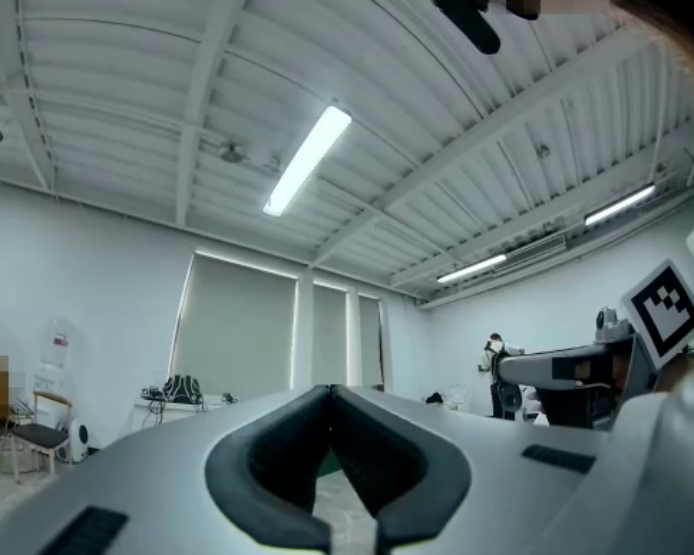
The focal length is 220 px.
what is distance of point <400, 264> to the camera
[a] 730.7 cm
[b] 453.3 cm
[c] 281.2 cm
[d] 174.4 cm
b
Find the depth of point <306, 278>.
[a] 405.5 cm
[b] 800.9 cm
a
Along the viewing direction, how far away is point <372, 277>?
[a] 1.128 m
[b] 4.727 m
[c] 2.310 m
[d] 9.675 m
b
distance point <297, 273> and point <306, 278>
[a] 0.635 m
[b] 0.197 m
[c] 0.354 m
b
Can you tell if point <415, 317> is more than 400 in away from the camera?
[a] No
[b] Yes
a
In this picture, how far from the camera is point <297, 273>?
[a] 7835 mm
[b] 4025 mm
b
